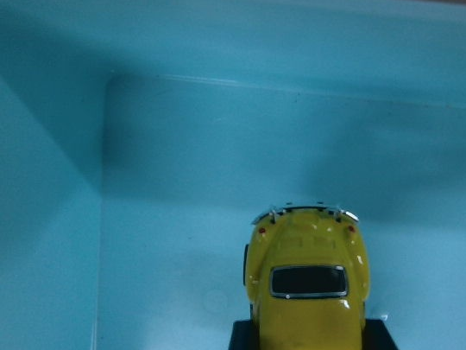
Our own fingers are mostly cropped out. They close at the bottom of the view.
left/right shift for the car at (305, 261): Left by 2mm
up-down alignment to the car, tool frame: Up by 38mm
